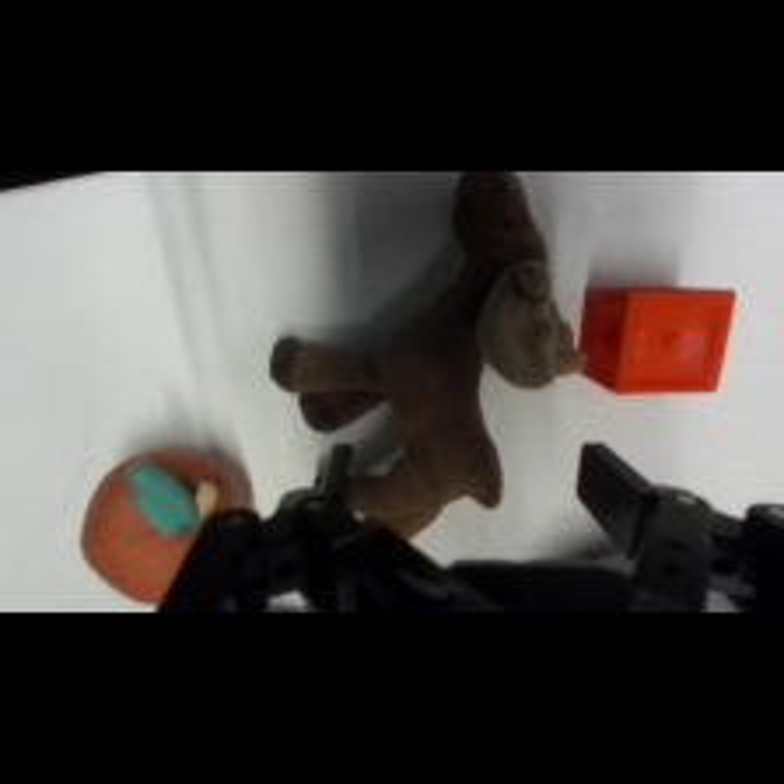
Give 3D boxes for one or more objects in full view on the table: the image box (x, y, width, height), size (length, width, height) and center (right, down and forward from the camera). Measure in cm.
- brown plush deer: [273, 172, 311, 367]; [18.1, 14.3, 7.9]; [2.9, -1.4, 24.1] cm
- red box: [581, 290, 154, 106]; [6.5, 5.5, 4.6]; [15.1, -3.2, 25.3] cm

